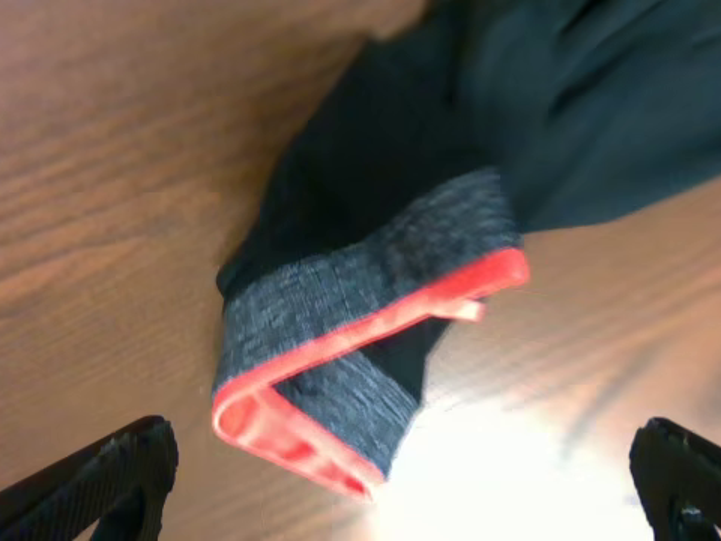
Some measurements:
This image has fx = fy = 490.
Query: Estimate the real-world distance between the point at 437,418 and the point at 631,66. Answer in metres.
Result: 0.21
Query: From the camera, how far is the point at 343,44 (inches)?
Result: 10
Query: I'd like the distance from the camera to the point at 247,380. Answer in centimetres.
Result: 20
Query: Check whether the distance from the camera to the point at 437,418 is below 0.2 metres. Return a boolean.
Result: false
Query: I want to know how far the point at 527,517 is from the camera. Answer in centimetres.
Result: 25
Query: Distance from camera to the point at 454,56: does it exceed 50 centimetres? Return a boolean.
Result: false
